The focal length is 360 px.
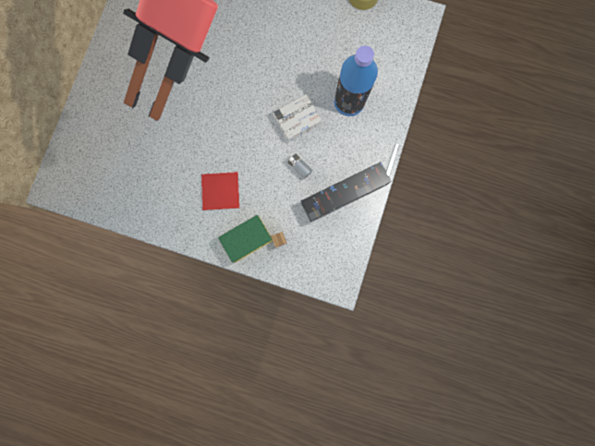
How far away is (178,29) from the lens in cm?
44.9

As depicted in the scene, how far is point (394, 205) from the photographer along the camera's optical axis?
1573mm

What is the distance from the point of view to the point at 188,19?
1.455ft

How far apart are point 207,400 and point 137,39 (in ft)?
4.682

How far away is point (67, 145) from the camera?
77.2 centimetres

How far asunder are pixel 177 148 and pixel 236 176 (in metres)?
0.144

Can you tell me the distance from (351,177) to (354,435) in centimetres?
122.7

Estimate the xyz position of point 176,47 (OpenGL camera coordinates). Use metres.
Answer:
(-0.157, 0.229, -0.467)

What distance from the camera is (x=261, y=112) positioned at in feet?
2.556

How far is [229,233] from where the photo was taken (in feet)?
2.360

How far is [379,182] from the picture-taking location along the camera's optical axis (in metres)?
0.722

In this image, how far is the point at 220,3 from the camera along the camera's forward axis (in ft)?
2.640

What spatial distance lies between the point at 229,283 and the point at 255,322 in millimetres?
198

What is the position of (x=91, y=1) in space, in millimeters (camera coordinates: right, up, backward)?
(-440, 472, -761)

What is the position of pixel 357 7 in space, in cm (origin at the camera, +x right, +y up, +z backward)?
(13.2, 47.6, -79.5)

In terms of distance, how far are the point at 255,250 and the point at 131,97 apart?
0.360 meters

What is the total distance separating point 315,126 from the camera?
2.520 ft
